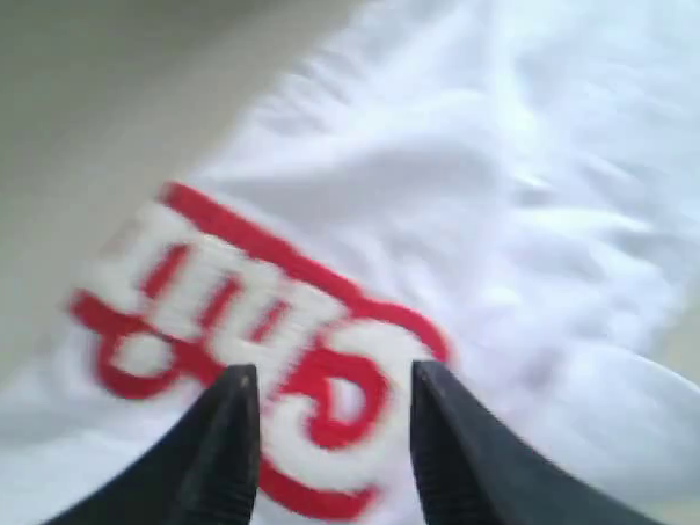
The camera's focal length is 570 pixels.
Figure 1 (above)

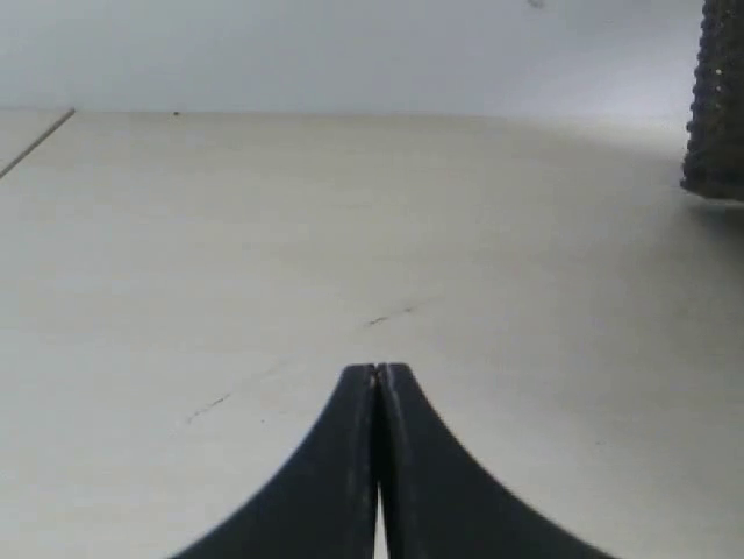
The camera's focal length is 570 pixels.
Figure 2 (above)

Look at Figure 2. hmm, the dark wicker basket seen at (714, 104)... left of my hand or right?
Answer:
Right.
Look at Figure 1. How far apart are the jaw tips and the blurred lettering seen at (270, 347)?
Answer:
13.0 cm.
